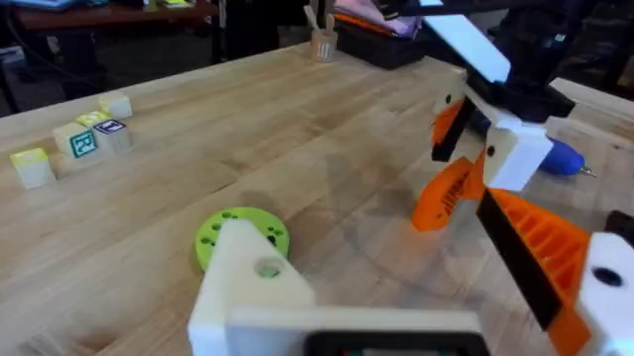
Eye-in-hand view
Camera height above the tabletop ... 27.8 cm
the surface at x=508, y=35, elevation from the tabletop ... 20.9 cm
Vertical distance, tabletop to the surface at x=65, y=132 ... 2.8 cm
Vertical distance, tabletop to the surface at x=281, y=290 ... 20.6 cm
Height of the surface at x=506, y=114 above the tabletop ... 15.9 cm
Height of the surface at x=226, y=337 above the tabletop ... 20.5 cm
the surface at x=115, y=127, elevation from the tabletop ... 2.8 cm
